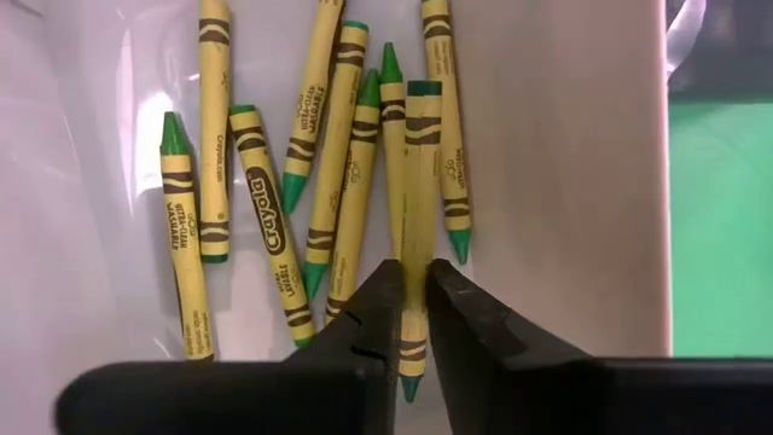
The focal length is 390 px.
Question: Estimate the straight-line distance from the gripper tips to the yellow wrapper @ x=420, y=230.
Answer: 1.8 centimeters.

